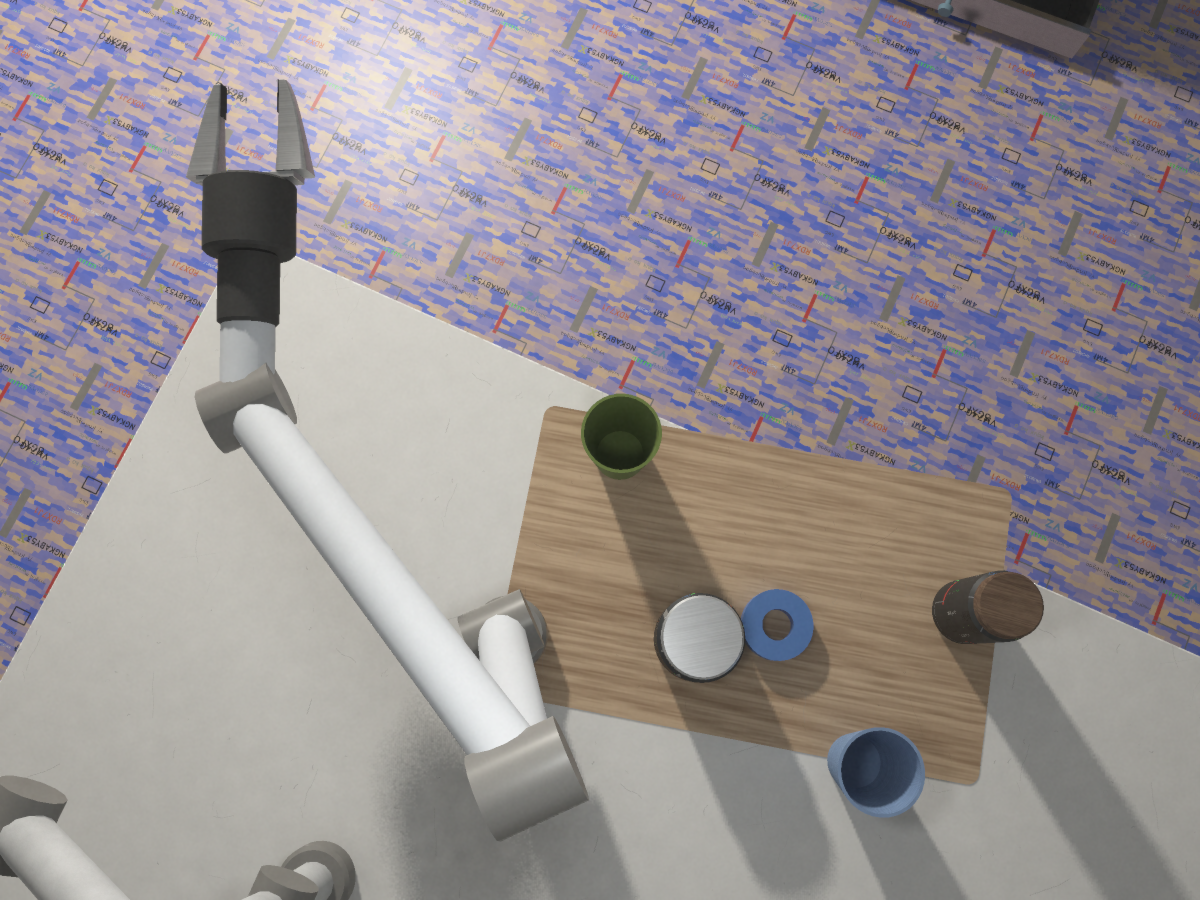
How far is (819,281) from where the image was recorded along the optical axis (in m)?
1.962

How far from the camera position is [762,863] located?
109.8cm

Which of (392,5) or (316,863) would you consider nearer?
(316,863)

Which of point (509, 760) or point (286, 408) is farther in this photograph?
point (286, 408)

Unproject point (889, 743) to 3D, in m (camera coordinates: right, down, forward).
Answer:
(0.278, 0.282, 1.063)

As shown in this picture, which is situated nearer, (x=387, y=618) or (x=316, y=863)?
(x=387, y=618)

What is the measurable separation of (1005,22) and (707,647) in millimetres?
1499

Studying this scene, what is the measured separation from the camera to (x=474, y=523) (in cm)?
116.3

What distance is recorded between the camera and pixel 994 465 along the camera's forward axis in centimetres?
189.8

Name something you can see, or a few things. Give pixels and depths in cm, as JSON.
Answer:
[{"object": "jar", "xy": [699, 638], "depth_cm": 104.3}]

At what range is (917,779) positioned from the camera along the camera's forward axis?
3.327 feet

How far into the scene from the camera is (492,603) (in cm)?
102.5

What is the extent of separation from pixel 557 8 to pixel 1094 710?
1553mm

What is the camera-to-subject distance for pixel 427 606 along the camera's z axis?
787 millimetres

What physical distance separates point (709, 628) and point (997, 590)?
0.866 feet

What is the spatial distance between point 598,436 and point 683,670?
0.262m

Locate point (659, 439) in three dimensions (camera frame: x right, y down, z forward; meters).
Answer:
(0.057, -0.010, 1.065)

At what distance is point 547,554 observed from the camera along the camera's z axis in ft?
3.793
